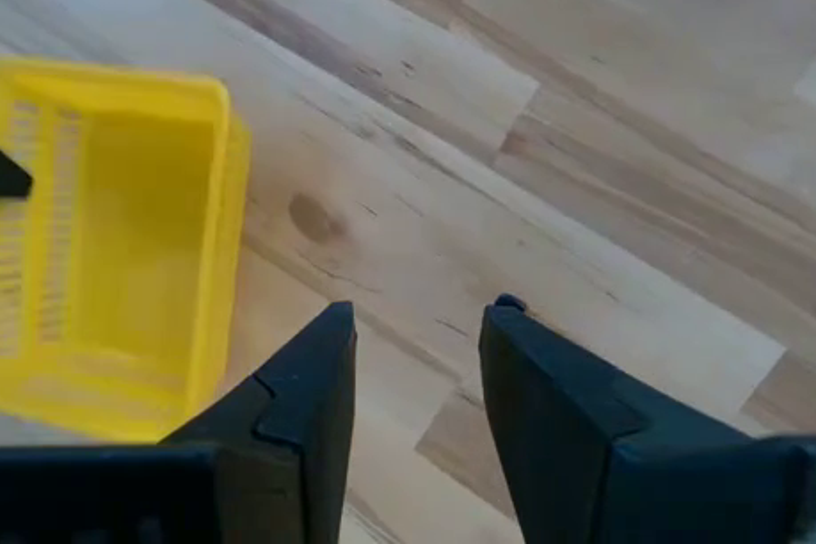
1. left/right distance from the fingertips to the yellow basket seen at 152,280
Something like 11.9 centimetres left.
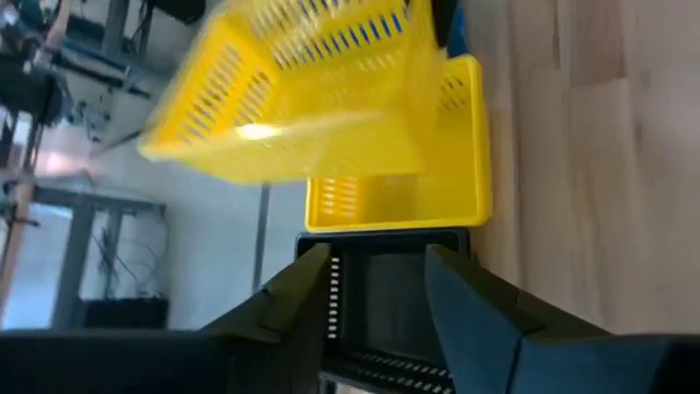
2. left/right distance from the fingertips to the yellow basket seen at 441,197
Something like 6.8 centimetres right.
